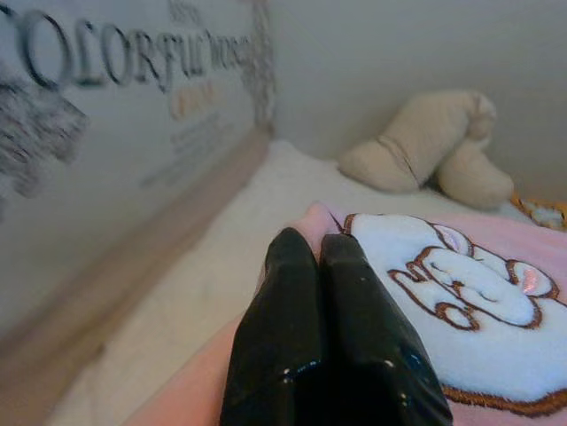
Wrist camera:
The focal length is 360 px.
[request] quick check: pixel x=223, y=35 or pixel x=84, y=122 closer to cam? Reply in plain English.
[reply] Comparing how far pixel x=223, y=35 and pixel x=84, y=122 are from the camera, the nearer is pixel x=84, y=122.
[request] Pixel x=415, y=111 vs pixel x=41, y=151, which is nearer the lens? Reply in plain English.
[reply] Between pixel x=415, y=111 and pixel x=41, y=151, the one more in the foreground is pixel x=41, y=151.
[request] Distance, pixel x=84, y=122 to pixel x=223, y=35? No need to be exact. Reply in plain English.
[reply] The estimated distance from pixel x=223, y=35 to pixel x=84, y=122 is 45 centimeters.
[request] i need the depth for pixel x=413, y=113
No need to be exact. Reply in plain English.
[reply] The estimated depth of pixel x=413, y=113 from the camera is 102 centimeters.
[request] Does the gap between the lens and pixel x=120, y=401 exceed 56 centimeters?
[reply] no
[request] Find the depth of pixel x=410, y=108. No need to be exact. Reply in plain English.
[reply] Seen from the camera, pixel x=410, y=108 lies at a depth of 103 centimeters.
